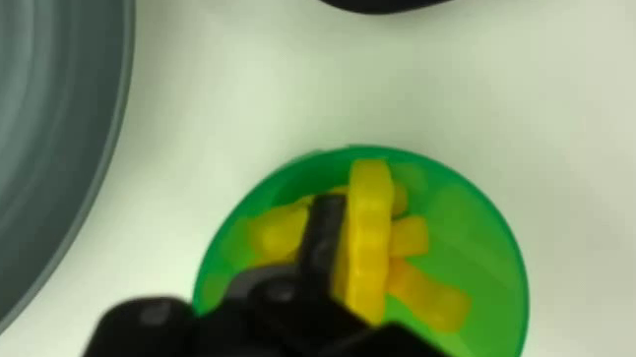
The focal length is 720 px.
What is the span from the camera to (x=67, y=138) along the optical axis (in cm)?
21.8

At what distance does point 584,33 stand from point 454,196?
8.0 centimetres

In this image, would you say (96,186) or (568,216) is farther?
(568,216)

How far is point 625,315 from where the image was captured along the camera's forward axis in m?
0.26

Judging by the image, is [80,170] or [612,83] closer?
[80,170]

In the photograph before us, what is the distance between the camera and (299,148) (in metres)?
0.24

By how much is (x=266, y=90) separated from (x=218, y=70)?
0.65 inches

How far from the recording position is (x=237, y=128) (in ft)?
0.78

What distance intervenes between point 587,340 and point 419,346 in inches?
7.35

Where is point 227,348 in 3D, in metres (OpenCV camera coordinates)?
(-0.014, 0.026, 0.116)

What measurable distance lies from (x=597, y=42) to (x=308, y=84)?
0.329ft

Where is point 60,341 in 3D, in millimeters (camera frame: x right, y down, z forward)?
(-82, 52, 249)

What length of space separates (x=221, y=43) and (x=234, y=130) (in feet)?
0.09

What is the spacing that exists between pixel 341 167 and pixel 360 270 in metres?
0.04

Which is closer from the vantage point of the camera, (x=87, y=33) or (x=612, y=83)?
(x=87, y=33)

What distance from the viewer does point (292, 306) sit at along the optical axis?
11.5cm

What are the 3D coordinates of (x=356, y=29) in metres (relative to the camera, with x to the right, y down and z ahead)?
(0.013, -0.049, 0.234)

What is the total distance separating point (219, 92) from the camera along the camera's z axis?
0.24 m

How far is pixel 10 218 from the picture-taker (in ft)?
0.74

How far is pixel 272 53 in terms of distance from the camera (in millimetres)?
234

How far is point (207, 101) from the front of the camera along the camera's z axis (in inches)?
9.31
